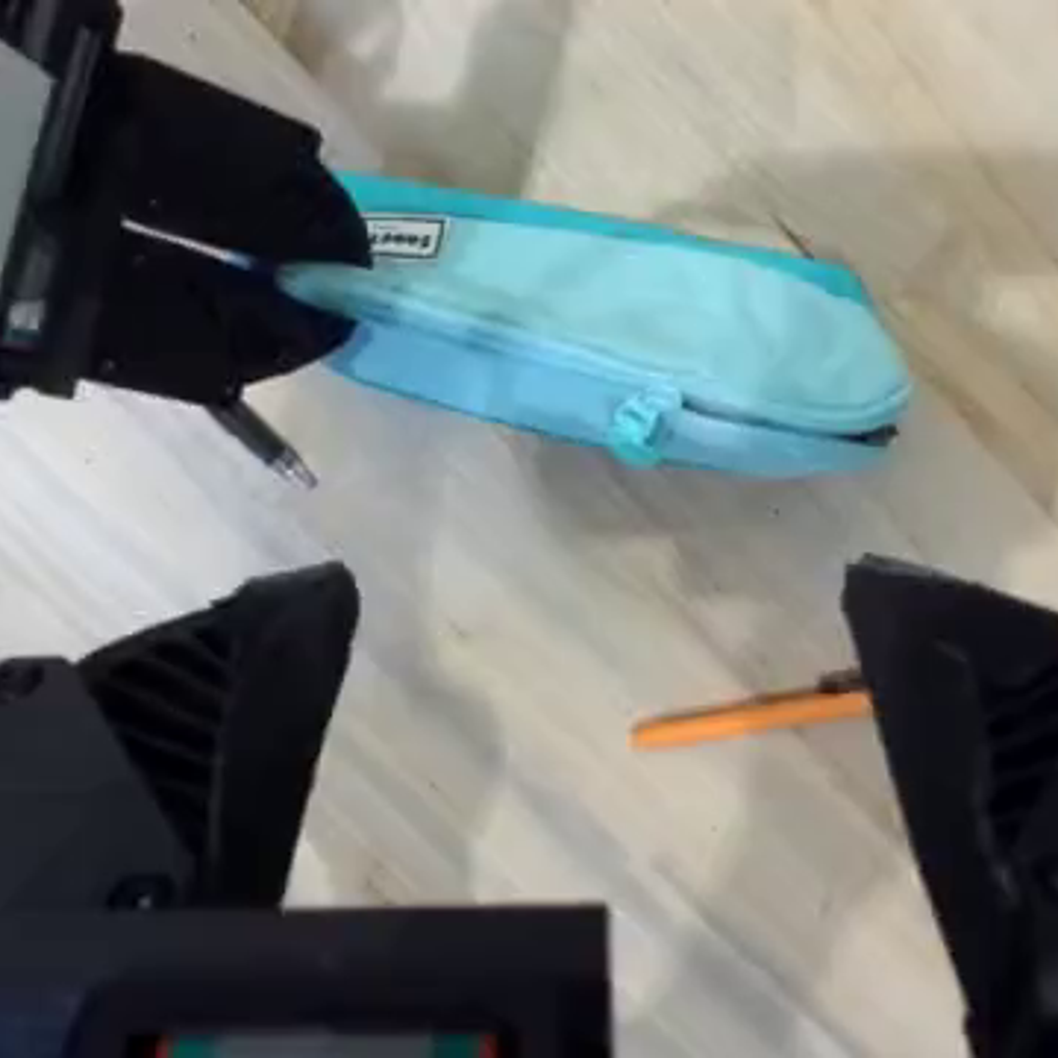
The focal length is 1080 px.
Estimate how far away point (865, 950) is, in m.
0.481
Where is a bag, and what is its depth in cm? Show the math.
Pixel: (674, 348)
Endpoints: (280, 271), (905, 398)
Span in the image = √((905 - 280)² + (398 - 271)²) = 638 px
Real span ≈ 20.0 cm
Depth = focal length · real span / span in the image = 1080 · 20.0 / 638 = 33.9 cm
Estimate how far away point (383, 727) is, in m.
0.481
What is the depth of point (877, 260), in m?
0.401
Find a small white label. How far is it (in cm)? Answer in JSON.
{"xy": [407, 236], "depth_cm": 37.5}
